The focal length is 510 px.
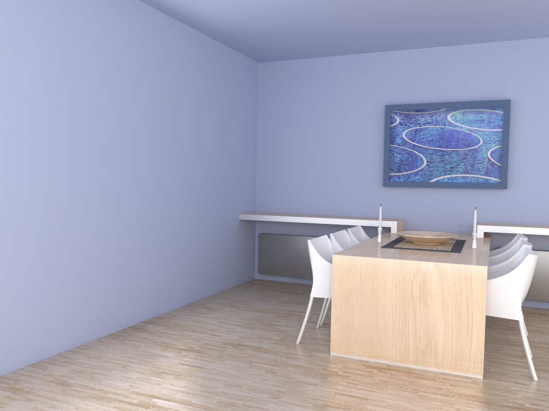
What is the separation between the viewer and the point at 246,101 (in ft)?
19.9

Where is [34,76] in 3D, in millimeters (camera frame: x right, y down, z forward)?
(-1546, -832, 3269)

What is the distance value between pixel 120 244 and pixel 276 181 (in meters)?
2.61

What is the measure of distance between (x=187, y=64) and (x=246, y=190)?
1.79 meters

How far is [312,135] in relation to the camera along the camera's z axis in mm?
6087

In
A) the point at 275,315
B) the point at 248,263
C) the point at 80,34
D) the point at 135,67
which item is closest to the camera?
the point at 80,34

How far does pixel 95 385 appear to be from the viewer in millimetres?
2990

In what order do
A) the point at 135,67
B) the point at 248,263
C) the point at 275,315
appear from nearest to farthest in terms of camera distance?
1. the point at 135,67
2. the point at 275,315
3. the point at 248,263

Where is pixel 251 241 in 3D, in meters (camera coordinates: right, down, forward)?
(-0.29, 0.45, 6.33)

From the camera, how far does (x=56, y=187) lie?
3467mm

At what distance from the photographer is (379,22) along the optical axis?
4701mm

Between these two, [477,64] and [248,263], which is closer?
[477,64]

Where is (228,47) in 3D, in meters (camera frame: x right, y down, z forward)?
(-0.51, -1.74, 5.62)

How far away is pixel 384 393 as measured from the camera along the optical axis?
9.78ft

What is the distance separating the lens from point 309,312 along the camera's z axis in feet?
12.6

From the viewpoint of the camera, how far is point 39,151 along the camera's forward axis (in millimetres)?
3326

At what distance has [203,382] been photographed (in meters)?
3.08

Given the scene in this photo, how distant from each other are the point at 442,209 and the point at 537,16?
2049 millimetres

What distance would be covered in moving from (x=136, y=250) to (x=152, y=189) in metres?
0.56

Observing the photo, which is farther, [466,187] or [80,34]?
[466,187]

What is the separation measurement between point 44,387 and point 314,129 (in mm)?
4106

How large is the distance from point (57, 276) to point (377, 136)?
12.2ft

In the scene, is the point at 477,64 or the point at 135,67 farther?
the point at 477,64
